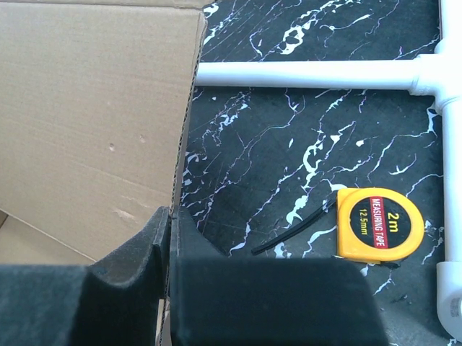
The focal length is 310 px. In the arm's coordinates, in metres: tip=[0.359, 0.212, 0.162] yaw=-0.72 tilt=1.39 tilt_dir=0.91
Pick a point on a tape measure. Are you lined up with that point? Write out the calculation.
Tape measure: pixel (380, 223)
Where the gripper would land, going straight down: (228, 272)
Offset right in the picture ≈ 0.120 m
Offset up in the picture ≈ 0.021 m
Picture right, in the arm's axes = (cos(yaw), sin(yaw)) = (cos(-0.72), sin(-0.72)) = (0.752, -0.659)
Picture up, in the arm's axes = (-sin(yaw), cos(yaw)) = (0.659, 0.752)
Move = offset right · picture right + offset up · picture up = 0.120 · (0.752, -0.659) + 0.021 · (0.659, 0.752) = (0.104, -0.063) m
Target = tip + move = (0.359, 0.212) + (0.104, -0.063) = (0.463, 0.149) m
Length of the move = √(0.104² + (-0.063)²) = 0.122 m
Lined up (within 0.02 m)? 0.122 ≥ 0.02, so no
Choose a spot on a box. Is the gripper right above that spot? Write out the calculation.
Box: pixel (40, 86)
Where the gripper would land, going straight down: (228, 272)
Offset right in the picture ≈ -0.095 m
Offset up in the picture ≈ 0.104 m
Picture right, in the arm's axes = (cos(yaw), sin(yaw)) = (cos(-0.72), sin(-0.72)) = (0.752, -0.659)
Picture up, in the arm's axes = (-sin(yaw), cos(yaw)) = (0.659, 0.752)
Move = offset right · picture right + offset up · picture up = -0.095 · (0.752, -0.659) + 0.104 · (0.659, 0.752) = (-0.003, 0.141) m
Target = tip + move = (0.359, 0.212) + (-0.003, 0.141) = (0.356, 0.353) m
Length of the move = √((-0.003)² + 0.141²) = 0.141 m
Lined up (within 0.02 m)? 0.141 ≥ 0.02, so no
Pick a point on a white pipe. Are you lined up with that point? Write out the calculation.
White pipe: pixel (448, 73)
Where the gripper would land, going straight down: (228, 272)
Offset right in the picture ≈ 0.199 m
Offset up in the picture ≈ 0.134 m
Picture right, in the arm's axes = (cos(yaw), sin(yaw)) = (cos(-0.72), sin(-0.72)) = (0.752, -0.659)
Picture up, in the arm's axes = (-sin(yaw), cos(yaw)) = (0.659, 0.752)
Move = offset right · picture right + offset up · picture up = 0.199 · (0.752, -0.659) + 0.134 · (0.659, 0.752) = (0.238, -0.030) m
Target = tip + move = (0.359, 0.212) + (0.238, -0.030) = (0.597, 0.182) m
Length of the move = √(0.238² + (-0.030)²) = 0.240 m
Lined up (within 0.02 m)? 0.240 ≥ 0.02, so no
